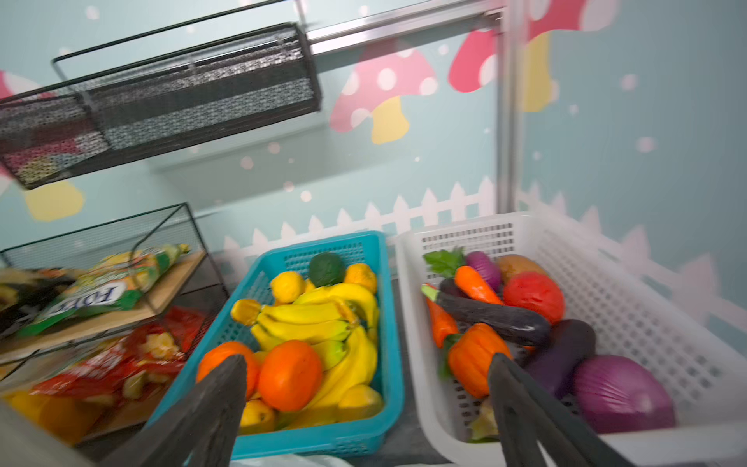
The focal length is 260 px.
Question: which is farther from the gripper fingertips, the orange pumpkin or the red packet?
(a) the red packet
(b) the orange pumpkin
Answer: a

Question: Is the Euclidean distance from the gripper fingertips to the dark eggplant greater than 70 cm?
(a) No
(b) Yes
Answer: a

